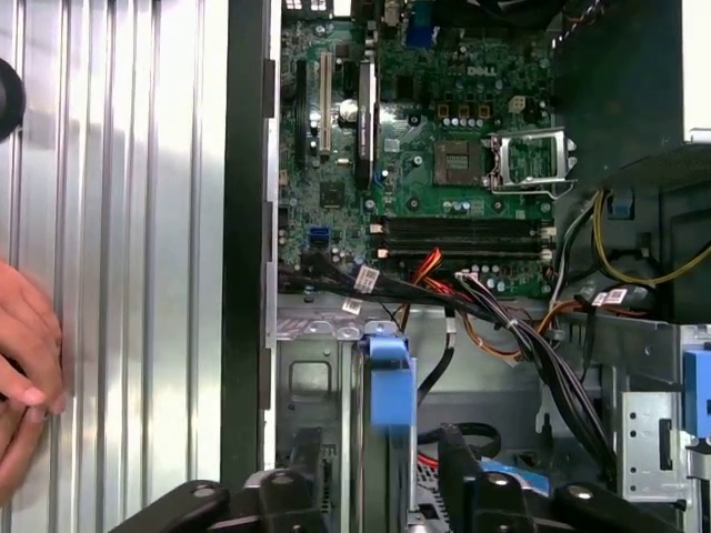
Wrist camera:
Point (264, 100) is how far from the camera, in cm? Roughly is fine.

~23cm

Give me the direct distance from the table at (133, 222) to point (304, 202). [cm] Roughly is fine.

~16cm

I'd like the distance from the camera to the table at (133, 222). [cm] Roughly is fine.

~39cm

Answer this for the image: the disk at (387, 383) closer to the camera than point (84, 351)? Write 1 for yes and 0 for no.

1

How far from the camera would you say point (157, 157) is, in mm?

~396mm

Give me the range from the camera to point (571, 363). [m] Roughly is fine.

~0.34m

